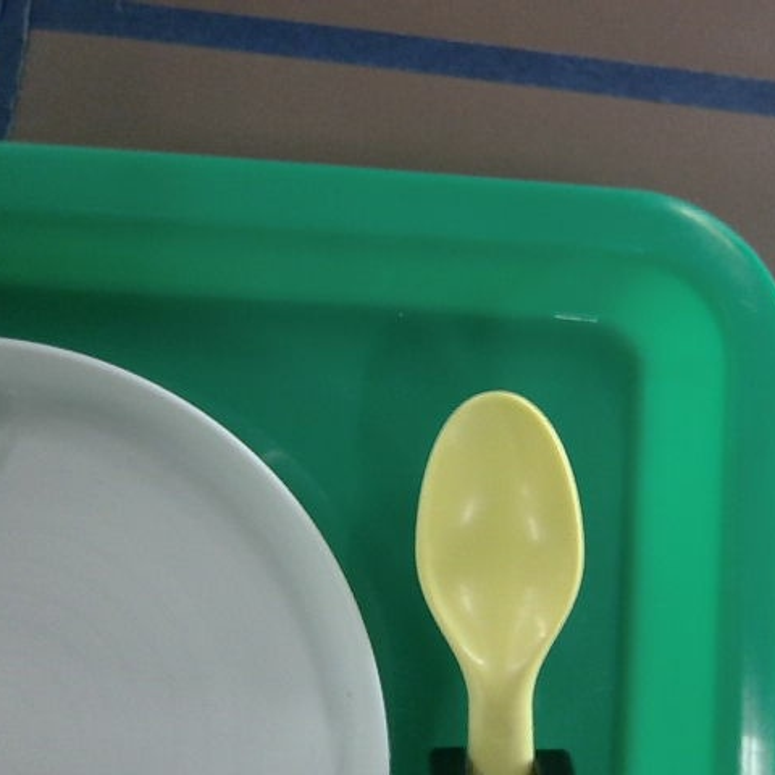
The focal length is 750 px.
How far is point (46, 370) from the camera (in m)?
0.17
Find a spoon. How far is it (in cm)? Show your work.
Pixel: (499, 533)
Opposite edges: (420, 582), (578, 582)
Span in pixels = 578 - 420 = 158 px
Actual span ≈ 3.4 cm
Depth = focal length · actual span / span in pixels = 750 · 3.4 / 158 = 16.1 cm
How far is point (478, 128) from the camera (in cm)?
19.3
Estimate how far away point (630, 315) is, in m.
0.18
